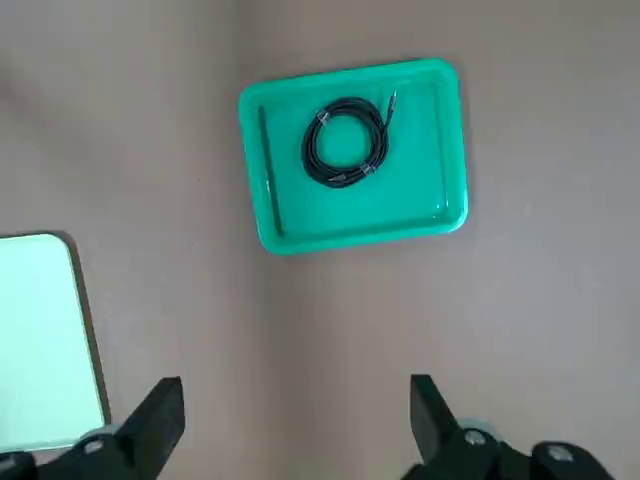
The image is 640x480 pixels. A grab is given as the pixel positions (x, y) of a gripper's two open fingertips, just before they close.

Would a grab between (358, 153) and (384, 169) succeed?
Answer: Yes

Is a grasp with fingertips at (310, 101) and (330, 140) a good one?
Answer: Yes

